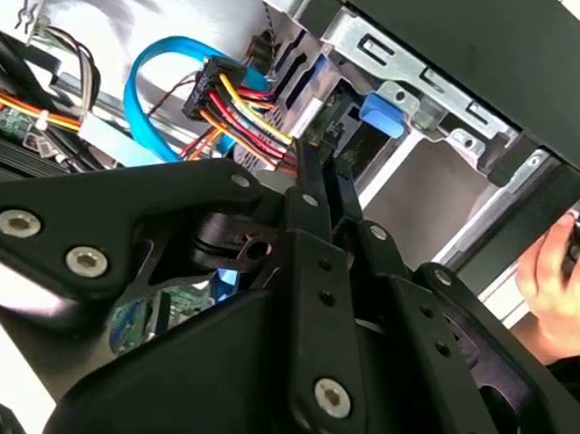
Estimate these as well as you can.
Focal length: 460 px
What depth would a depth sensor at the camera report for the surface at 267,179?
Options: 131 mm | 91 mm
131 mm
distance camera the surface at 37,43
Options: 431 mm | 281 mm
281 mm
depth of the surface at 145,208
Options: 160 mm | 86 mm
86 mm
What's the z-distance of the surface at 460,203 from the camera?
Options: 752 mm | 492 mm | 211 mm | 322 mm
211 mm
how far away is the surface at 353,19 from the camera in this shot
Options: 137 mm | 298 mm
137 mm
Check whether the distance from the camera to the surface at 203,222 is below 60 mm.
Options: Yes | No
No
